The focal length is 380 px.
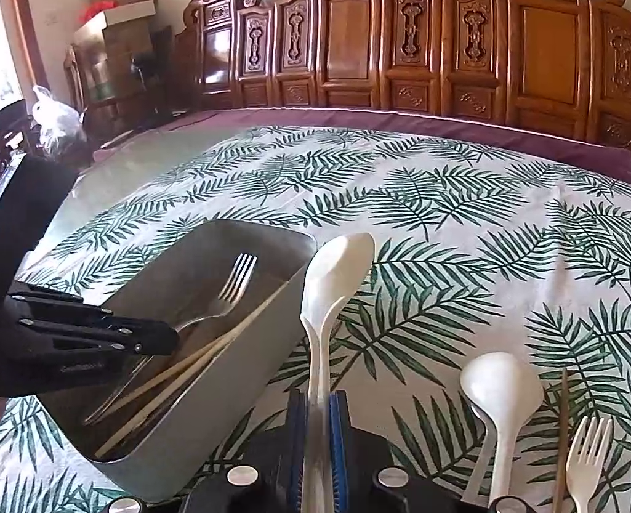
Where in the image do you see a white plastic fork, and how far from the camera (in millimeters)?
(590, 454), 149 millimeters

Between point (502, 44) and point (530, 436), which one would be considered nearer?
point (530, 436)

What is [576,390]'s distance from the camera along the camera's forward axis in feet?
0.633

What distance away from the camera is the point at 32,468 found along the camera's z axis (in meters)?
0.186

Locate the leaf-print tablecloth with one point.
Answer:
(534, 262)

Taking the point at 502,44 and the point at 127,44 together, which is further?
the point at 127,44

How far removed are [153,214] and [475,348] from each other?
442 millimetres

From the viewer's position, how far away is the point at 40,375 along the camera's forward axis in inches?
4.95

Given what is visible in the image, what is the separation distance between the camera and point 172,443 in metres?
0.165

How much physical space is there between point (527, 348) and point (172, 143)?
841 millimetres

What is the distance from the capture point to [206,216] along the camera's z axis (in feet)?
1.499

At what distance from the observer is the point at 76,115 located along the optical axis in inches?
63.18

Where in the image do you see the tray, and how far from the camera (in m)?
(195, 448), 0.181 m

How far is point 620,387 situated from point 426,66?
1.201 meters

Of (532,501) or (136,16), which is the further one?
(136,16)

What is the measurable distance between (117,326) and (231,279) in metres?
0.131

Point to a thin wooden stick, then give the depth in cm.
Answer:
(562,436), 16.8 cm

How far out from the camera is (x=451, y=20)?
102.1cm

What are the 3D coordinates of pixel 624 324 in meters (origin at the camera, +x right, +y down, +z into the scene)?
(0.250, 0.044, 0.228)

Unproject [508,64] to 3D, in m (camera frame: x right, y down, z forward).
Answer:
(0.591, -0.622, 0.972)

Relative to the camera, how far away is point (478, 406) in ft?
0.603

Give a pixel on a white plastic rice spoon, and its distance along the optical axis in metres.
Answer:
(329,287), 0.151 metres
